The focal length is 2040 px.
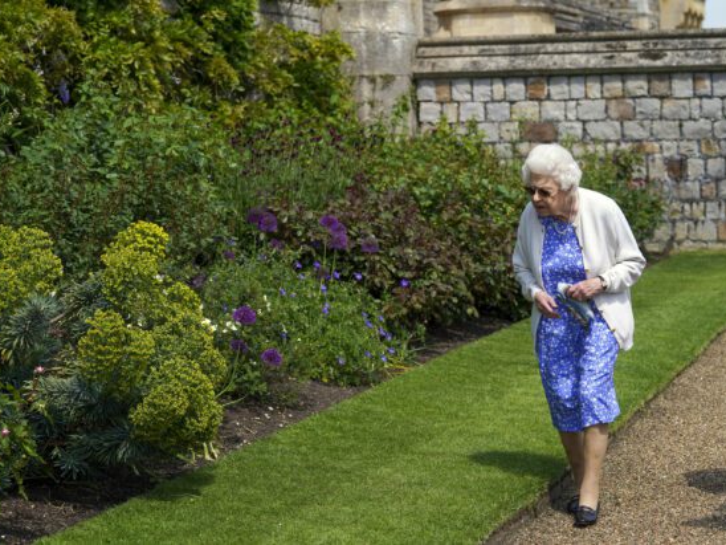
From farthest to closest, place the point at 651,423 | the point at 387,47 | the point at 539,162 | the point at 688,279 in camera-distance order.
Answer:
the point at 387,47
the point at 688,279
the point at 651,423
the point at 539,162

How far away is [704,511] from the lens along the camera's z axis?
7743 mm

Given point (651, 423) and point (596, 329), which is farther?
point (651, 423)

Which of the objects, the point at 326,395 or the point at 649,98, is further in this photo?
the point at 649,98

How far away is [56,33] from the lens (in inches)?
597

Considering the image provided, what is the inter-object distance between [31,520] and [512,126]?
1548 centimetres

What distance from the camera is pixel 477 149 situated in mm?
18898

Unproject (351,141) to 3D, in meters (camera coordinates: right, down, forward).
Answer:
(-0.10, -1.15, 17.90)

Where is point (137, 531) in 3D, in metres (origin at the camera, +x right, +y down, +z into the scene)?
(-0.80, 0.91, 7.19)

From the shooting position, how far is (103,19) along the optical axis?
15.9 metres

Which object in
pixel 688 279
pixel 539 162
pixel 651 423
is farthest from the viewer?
pixel 688 279

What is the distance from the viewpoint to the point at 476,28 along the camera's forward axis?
2426 cm

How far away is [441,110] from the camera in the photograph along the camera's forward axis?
22653 mm

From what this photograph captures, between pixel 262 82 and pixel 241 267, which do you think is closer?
pixel 241 267

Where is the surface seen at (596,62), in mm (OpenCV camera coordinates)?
(2517, -2253, 21981)

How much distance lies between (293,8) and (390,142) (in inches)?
123

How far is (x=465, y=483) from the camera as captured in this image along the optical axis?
26.7 ft

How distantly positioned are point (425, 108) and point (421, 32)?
1.01 meters

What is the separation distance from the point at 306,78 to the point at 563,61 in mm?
3402

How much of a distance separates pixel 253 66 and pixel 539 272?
11148 millimetres

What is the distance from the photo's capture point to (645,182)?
22.0 meters

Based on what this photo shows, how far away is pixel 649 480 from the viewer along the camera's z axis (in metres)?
8.44

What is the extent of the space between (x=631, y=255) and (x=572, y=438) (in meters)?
0.74
